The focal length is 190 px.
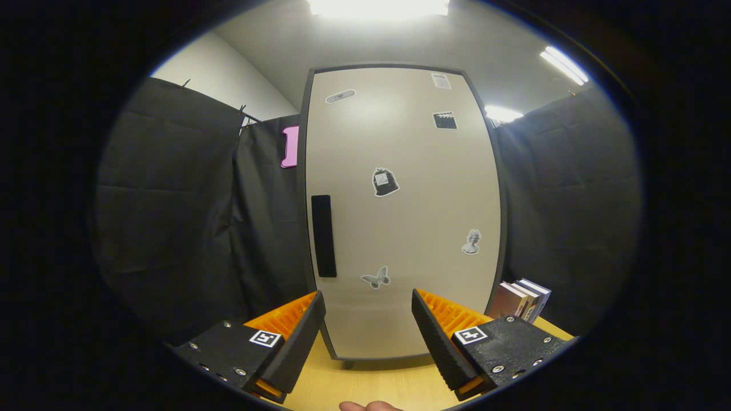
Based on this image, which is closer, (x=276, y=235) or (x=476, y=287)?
(x=476, y=287)

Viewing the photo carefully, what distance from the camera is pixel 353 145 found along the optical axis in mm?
291

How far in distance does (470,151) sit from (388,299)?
339 mm

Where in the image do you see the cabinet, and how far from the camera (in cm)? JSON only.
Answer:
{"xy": [399, 216], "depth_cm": 29.5}

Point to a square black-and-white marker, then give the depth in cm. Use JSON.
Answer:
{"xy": [266, 338], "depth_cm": 6.0}

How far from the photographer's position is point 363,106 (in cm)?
28.8

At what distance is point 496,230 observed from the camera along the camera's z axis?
0.291 meters

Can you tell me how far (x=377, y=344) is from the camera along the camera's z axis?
0.310 m

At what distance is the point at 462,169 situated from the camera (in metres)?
0.289

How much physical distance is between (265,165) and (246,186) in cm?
21.9

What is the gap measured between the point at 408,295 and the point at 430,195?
0.674 ft

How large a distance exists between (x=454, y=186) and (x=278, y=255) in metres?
1.063

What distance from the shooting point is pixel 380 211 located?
295 millimetres

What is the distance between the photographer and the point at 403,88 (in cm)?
28.6

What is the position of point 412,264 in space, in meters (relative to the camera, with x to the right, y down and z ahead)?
(0.071, 0.098, 0.298)

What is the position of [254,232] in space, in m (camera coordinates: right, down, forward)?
(-0.732, 0.143, 1.024)

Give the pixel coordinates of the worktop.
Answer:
(365, 382)

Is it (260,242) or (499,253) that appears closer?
(499,253)

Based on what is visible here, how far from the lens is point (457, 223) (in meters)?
0.293
